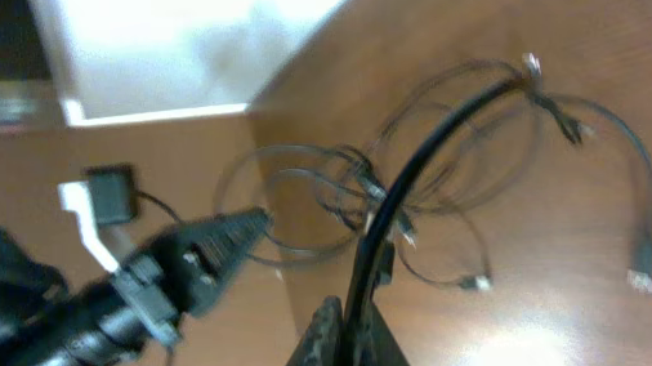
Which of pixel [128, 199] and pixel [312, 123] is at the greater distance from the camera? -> Pixel [312, 123]
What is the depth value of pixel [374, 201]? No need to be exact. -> 0.63 metres
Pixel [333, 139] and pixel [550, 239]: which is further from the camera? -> Pixel [333, 139]
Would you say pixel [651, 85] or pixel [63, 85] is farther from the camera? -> Pixel [63, 85]
